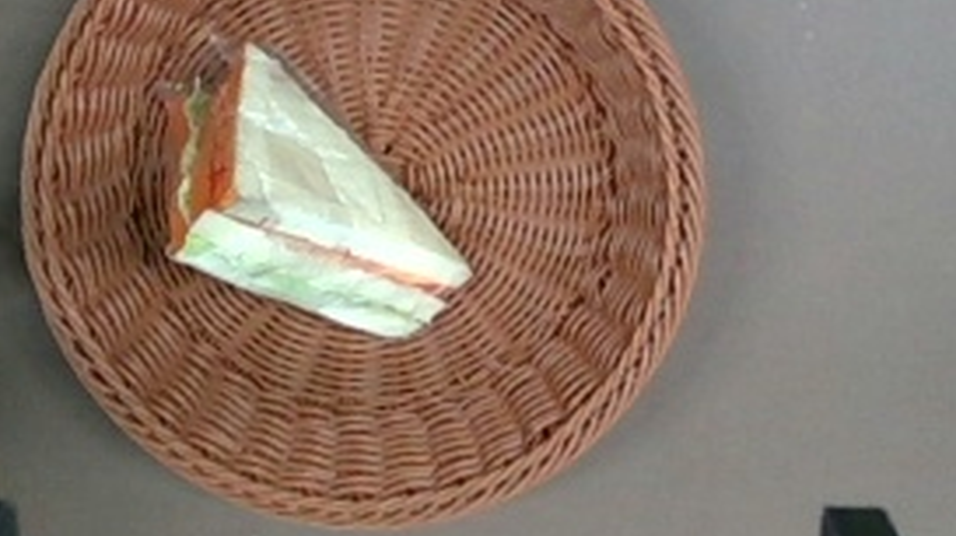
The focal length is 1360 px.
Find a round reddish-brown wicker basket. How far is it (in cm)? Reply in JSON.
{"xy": [470, 36], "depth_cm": 61.3}
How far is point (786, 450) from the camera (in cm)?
65.6
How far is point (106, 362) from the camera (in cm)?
58.8
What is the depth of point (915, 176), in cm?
64.4
